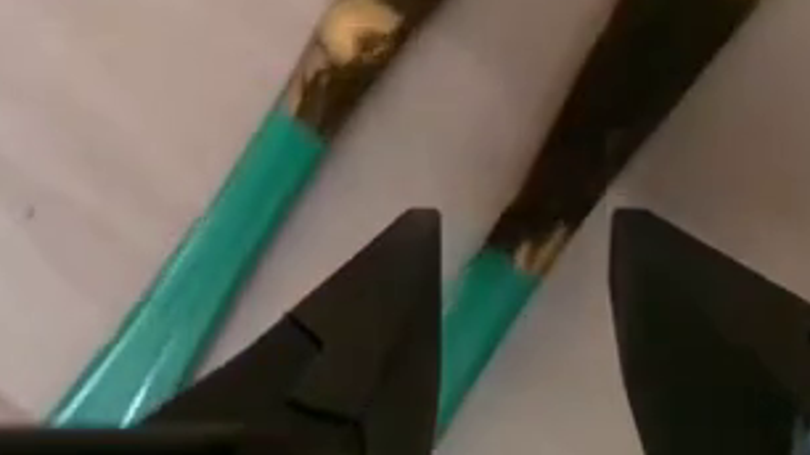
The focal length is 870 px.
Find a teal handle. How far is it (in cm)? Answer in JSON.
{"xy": [136, 374], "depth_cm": 13.4}
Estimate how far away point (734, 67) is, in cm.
10.9
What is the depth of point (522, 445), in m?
0.126
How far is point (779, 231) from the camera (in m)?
0.112
